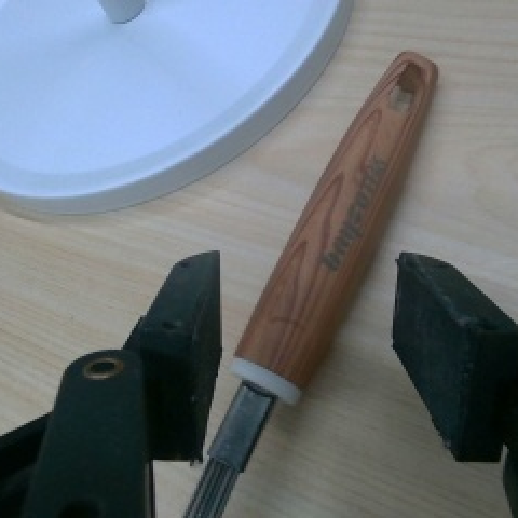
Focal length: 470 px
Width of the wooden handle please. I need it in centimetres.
About 2.3 cm.
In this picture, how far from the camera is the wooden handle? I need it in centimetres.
About 13.0 cm.
